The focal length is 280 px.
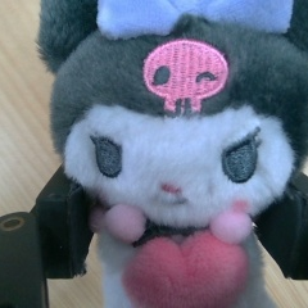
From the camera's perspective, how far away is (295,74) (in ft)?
0.211

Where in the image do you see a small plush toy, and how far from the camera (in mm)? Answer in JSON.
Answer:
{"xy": [177, 147], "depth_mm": 67}

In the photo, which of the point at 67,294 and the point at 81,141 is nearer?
the point at 81,141

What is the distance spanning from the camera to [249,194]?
72mm

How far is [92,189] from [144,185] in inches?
0.63

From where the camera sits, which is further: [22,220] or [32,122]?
[32,122]

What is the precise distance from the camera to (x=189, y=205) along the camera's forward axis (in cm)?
7.2

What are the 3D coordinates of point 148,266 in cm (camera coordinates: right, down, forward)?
(-0.1, 2.8, 7.1)

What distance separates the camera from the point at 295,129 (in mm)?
69

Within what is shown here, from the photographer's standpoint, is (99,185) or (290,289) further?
(290,289)

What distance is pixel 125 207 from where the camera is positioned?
0.075m

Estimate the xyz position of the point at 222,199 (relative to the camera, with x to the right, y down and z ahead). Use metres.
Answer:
(0.017, 0.012, 0.072)

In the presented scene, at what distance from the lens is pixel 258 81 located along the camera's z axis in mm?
64

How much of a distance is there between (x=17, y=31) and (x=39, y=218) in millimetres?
231

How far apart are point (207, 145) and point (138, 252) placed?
34mm

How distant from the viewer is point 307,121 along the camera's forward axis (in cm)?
6.8

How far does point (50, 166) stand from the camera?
241 mm

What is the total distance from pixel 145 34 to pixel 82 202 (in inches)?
1.88
